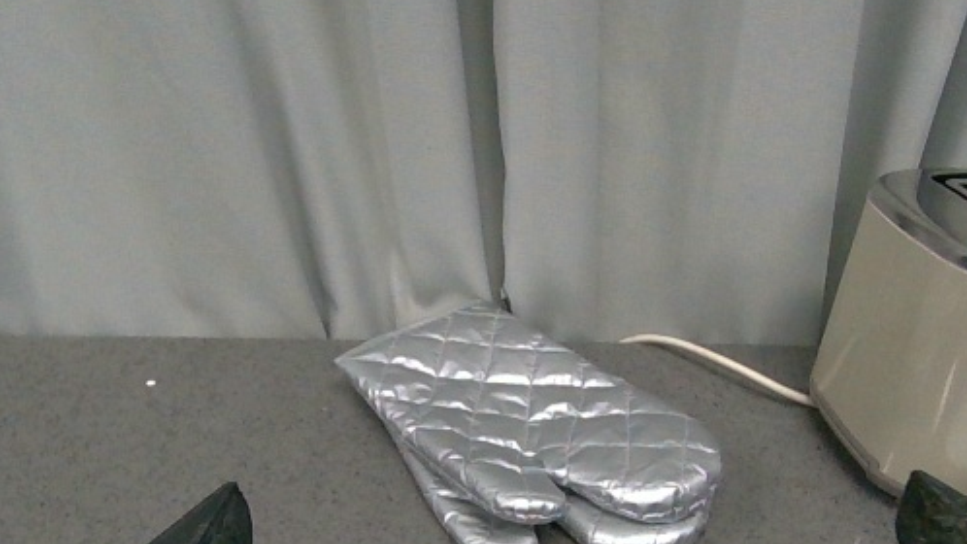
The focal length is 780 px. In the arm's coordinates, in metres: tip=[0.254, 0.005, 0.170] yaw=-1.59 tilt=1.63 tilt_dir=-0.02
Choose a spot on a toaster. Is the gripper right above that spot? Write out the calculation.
Toaster: pixel (966, 366)
Where the gripper would land: below the picture
Gap right in the picture ≈ 0.265 m
Gap up in the picture ≈ 0.308 m
Picture right, in the arm's axes = (cos(yaw), sin(yaw)) = (cos(-1.59), sin(-1.59)) = (-0.019, -1.000)
Picture up, in the arm's axes = (-sin(yaw), cos(yaw)) = (1.000, -0.019)
Move = gap right × picture right + gap up × picture up = 0.265 × (-0.019, -1.000) + 0.308 × (1.000, -0.019) = (0.303, -0.271) m
New position = tip + move = (0.254, 0.005) + (0.303, -0.271) = (0.557, -0.266) m
Length of the move = √(0.303² + (-0.271)²) = 0.407 m
Lined up (within 0.02 m)? 0.407 ≥ 0.02, so no
